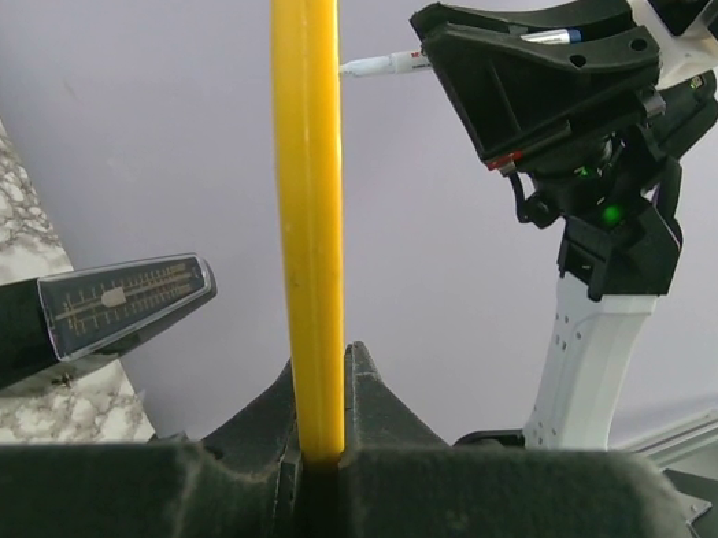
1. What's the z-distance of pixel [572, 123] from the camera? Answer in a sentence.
The camera depth at pixel [572, 123] is 0.289 meters.
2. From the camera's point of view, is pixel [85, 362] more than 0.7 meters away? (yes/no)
no
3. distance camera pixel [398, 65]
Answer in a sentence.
Relative to the camera, pixel [398, 65] sits at a depth of 0.259 meters.
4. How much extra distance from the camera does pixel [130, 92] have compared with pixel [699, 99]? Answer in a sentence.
The distance from the camera to pixel [130, 92] exceeds that to pixel [699, 99] by 0.346 meters.
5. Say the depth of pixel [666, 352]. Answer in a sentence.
From the look of it, pixel [666, 352] is 0.794 meters from the camera.
